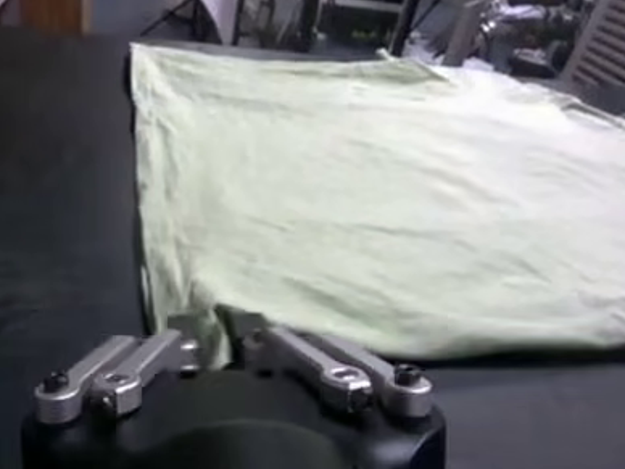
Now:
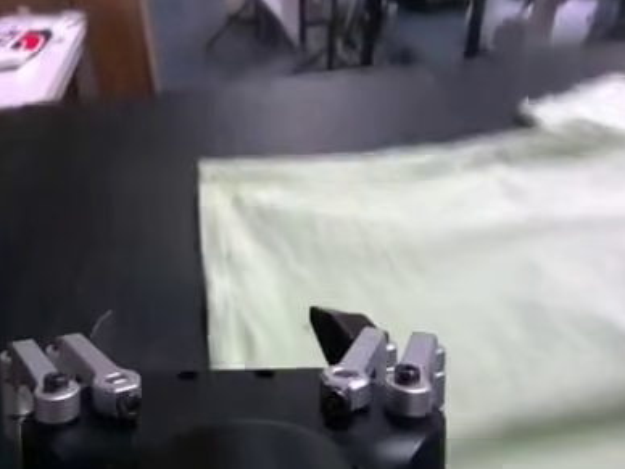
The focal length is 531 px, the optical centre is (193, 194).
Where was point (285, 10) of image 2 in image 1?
[222, 15]
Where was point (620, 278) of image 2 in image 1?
[515, 255]
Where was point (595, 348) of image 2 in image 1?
[491, 310]
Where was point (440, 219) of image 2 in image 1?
[358, 186]
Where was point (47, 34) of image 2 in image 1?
out of view
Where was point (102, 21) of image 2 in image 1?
out of view
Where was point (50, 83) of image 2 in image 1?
out of view
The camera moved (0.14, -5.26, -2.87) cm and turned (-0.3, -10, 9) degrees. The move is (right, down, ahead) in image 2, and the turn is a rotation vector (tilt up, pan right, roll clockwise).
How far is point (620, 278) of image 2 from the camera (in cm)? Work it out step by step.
Same point in image 1: (515, 255)
Lens distortion: too large to triangulate
Depth by eye ≈ 33.2 cm
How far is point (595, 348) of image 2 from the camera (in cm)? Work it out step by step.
Same point in image 1: (491, 310)
Lens distortion: small
Without the rotation = (491, 310) rotated by (0.3, 10, -9) degrees = (644, 260)
Parallax in y = 260 − 348 = -88 px
Pixels from centre = 260 − 194 = 66 px
Depth = (focal length × move down − pixels from centre × move ahead) / parallax = (531 × (-5.26) − 66 × (-2.87)) / (-88) = (-2793.06 − (-189.42)) / (-88) = -2603.64 / (-88) = 29.6 cm
